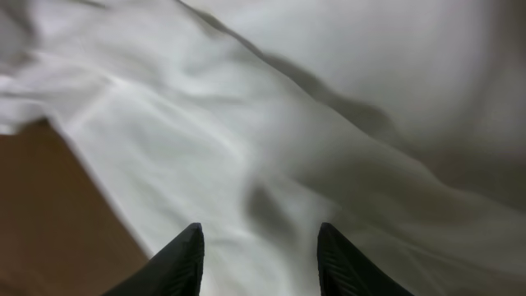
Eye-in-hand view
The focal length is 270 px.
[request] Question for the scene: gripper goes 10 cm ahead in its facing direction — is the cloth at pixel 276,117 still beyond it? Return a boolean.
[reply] False
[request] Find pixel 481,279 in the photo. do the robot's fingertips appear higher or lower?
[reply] Higher.
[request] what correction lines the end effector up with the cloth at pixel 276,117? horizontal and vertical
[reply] Right by 0.7 cm, up by 3.2 cm.
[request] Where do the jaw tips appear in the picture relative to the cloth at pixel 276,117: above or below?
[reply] Below.
